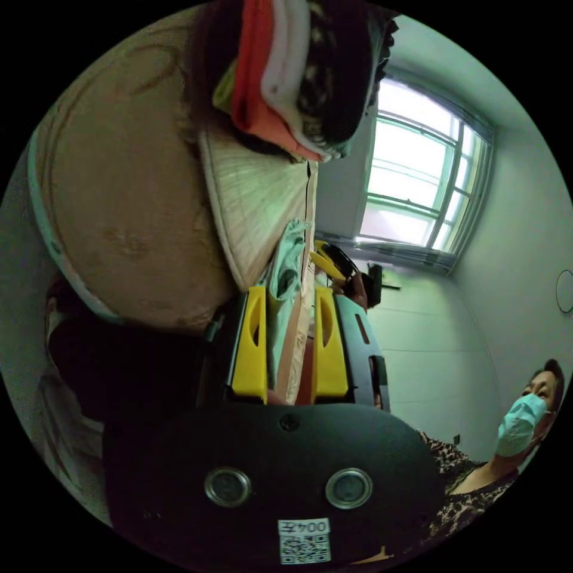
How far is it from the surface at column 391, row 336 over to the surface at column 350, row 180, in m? 2.54
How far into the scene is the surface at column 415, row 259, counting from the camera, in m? 2.90
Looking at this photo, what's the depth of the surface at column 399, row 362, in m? 1.81
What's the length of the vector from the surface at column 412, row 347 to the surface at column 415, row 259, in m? 1.97
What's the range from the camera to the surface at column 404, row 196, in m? 2.40
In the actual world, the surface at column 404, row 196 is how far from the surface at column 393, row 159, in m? 0.71
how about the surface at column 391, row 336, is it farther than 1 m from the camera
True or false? True.
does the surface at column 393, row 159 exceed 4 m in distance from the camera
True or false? False.
